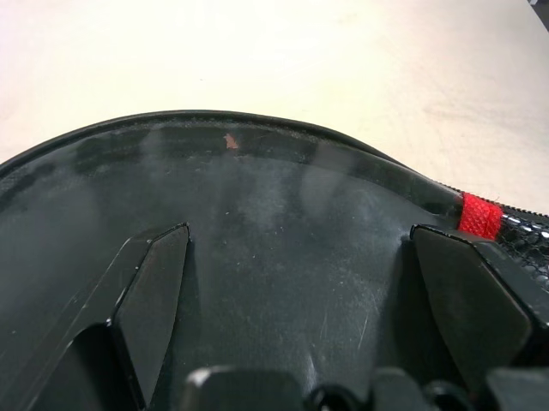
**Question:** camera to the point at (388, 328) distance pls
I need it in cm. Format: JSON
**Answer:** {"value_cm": 9.2}

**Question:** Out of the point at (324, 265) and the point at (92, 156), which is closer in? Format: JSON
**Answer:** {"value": "point at (324, 265)"}

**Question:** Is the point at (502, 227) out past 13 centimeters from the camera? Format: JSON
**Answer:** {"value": false}

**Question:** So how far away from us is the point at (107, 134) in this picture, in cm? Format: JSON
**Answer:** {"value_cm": 13.1}

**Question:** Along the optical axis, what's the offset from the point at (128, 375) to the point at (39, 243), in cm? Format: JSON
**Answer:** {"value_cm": 4.4}

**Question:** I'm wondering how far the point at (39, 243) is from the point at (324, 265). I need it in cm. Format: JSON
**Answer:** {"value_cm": 9.0}

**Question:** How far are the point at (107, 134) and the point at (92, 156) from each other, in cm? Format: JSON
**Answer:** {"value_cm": 1.1}

